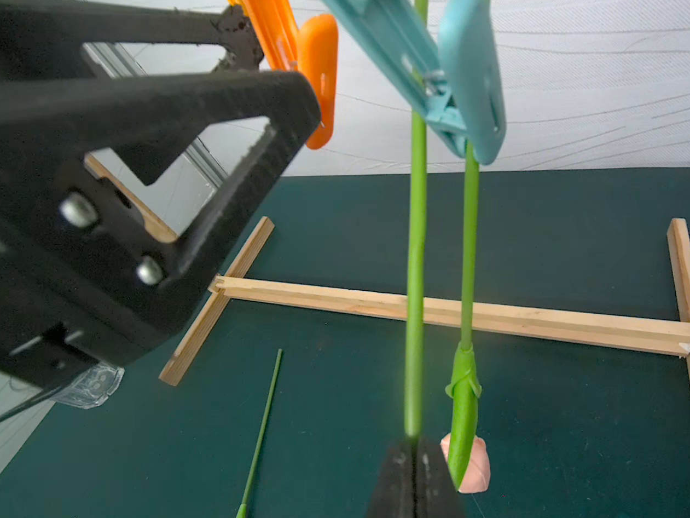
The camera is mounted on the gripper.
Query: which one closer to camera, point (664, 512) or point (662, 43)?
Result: point (664, 512)
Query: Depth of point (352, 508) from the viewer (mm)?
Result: around 350 millimetres
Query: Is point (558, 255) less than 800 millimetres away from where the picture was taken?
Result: yes
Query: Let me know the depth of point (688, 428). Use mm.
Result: around 265 millimetres
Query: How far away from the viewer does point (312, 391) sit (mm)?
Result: around 447 millimetres
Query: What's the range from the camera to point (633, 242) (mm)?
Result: around 380 millimetres
